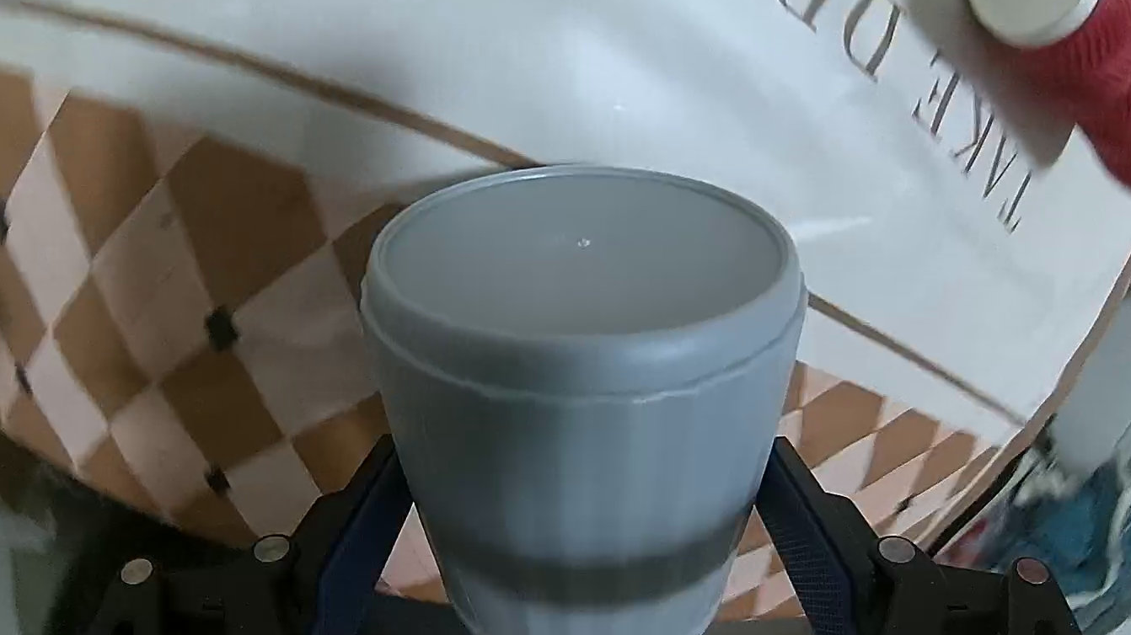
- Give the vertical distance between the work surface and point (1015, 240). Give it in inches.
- ~0.0 in.
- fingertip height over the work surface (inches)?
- ~1.3 in.
